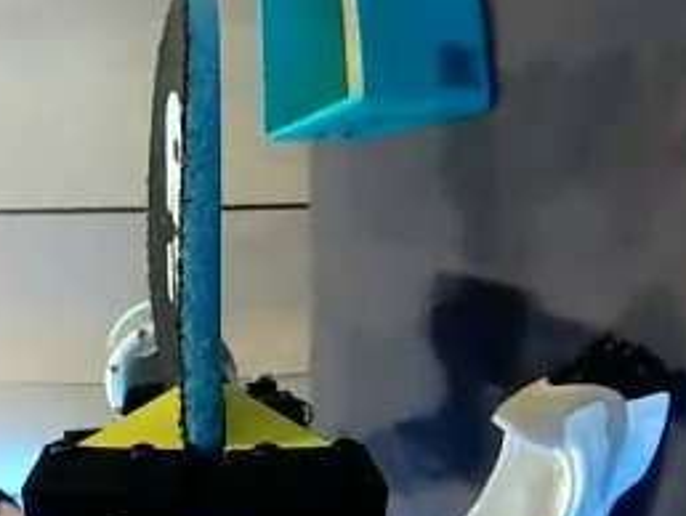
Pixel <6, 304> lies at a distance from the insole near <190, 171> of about 196 centimeters.
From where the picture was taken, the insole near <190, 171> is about 9 centimeters away.
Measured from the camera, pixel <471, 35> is 50 centimeters away.
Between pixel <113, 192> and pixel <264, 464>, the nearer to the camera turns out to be pixel <264, 464>.
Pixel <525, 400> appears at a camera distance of 34 centimeters.
